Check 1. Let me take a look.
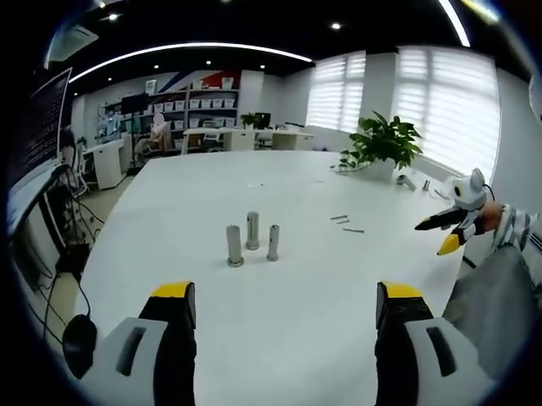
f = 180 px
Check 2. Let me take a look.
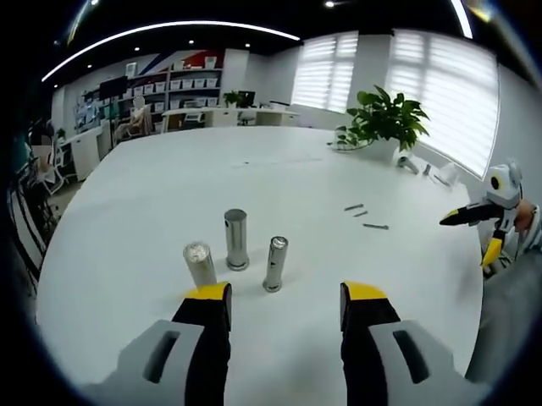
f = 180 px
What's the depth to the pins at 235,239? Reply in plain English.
Close to 15.2 cm.
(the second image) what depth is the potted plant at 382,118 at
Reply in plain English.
Maybe 62.7 cm.
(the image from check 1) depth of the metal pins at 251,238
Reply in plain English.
29.6 cm or so.
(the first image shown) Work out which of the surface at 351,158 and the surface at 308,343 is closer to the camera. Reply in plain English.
Closer: the surface at 308,343
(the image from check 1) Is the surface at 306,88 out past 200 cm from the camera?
Yes.
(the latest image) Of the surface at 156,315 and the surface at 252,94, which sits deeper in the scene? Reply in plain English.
It would be the surface at 252,94.
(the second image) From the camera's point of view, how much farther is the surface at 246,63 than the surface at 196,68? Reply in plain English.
About 65.1 cm.
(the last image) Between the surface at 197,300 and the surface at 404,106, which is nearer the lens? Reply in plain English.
Looks like the surface at 197,300.
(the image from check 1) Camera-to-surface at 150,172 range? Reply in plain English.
The surface at 150,172 sits about 61.9 cm away.
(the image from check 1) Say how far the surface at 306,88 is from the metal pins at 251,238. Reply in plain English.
About 472.9 cm.
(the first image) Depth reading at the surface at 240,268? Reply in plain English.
Roughly 26.1 cm.
